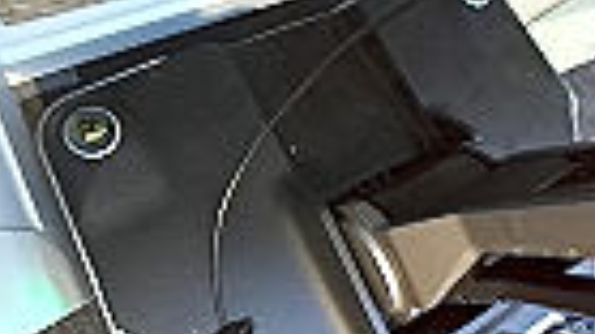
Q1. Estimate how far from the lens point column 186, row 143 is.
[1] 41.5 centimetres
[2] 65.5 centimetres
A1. [1]

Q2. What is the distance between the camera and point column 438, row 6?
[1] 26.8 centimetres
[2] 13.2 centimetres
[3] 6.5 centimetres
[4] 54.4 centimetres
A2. [4]

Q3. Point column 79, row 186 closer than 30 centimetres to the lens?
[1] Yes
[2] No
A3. [2]

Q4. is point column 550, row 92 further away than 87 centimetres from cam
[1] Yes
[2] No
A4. [2]

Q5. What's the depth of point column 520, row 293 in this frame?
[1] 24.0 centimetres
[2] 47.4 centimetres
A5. [1]

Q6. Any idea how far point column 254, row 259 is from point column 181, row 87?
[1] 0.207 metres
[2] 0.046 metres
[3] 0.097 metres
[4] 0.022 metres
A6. [1]

